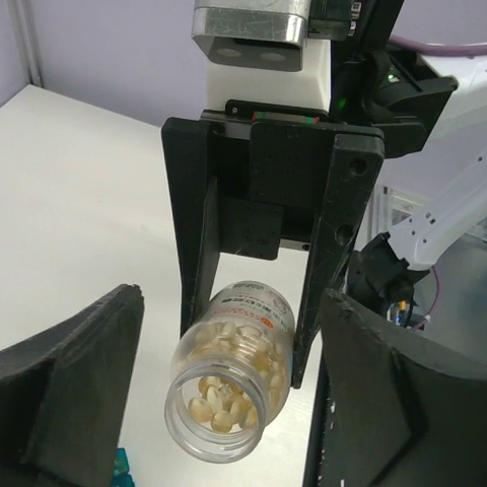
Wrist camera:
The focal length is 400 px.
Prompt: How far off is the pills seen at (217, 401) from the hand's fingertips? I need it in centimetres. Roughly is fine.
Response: I estimate 4 centimetres.

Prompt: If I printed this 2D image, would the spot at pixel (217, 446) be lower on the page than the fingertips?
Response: Yes.

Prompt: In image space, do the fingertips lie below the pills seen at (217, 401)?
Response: No.

